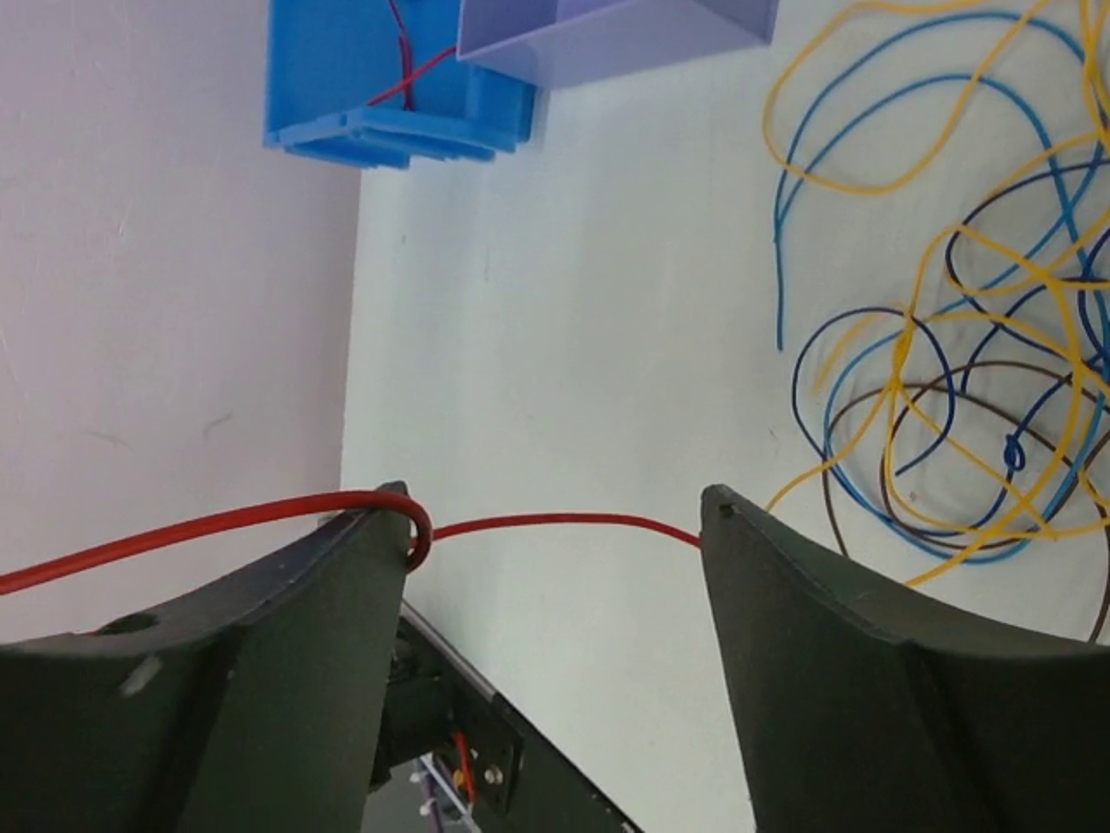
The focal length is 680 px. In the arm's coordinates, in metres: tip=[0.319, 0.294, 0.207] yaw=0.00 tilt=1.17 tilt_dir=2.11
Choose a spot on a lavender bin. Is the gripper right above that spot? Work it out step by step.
Lavender bin: pixel (607, 32)
Spot straight below the gripper: (932, 467)
Gap right in the picture ≈ -0.118 m
Gap up in the picture ≈ 0.209 m
Picture right, in the arm's axes = (cos(yaw), sin(yaw)) = (cos(0.00), sin(0.00)) = (1.000, 0.000)
Picture up, in the arm's axes = (-sin(yaw), cos(yaw)) = (0.000, 1.000)
Move = gap right · picture right + gap up · picture up = -0.118 · (1.000, 0.000) + 0.209 · (0.000, 1.000) = (-0.118, 0.209) m
Target = tip + move = (0.319, 0.294) + (-0.118, 0.209) = (0.201, 0.503) m
Distance to move = √((-0.118)² + 0.209²) = 0.240 m
Lined up (within 0.02 m)? 0.240 ≥ 0.02, so no
